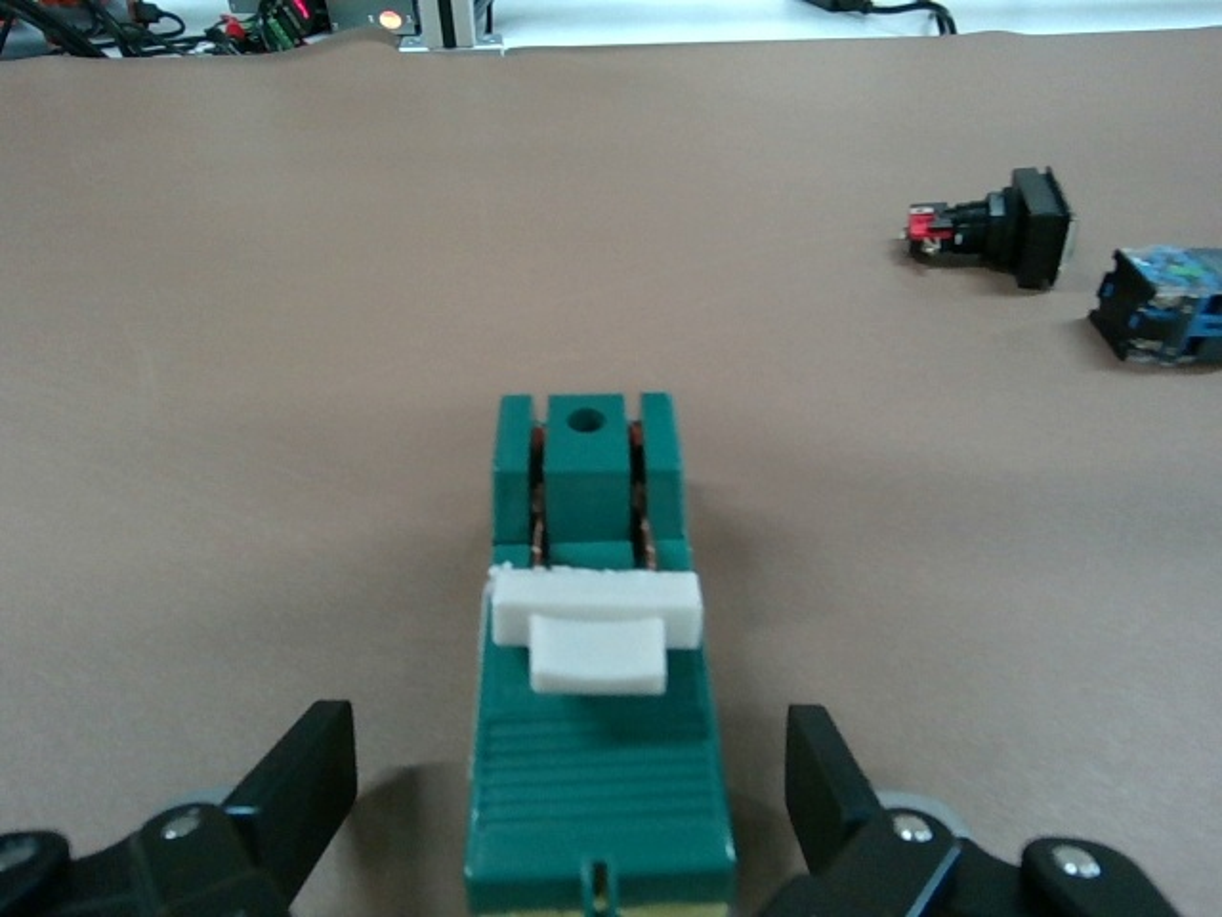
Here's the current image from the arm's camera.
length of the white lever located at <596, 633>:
0.038 m
